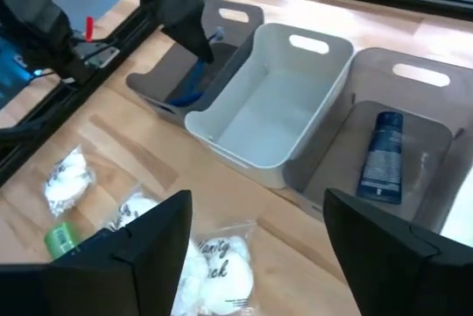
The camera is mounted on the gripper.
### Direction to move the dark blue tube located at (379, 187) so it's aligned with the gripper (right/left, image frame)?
Left.

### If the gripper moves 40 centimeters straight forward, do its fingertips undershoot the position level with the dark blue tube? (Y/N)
N.

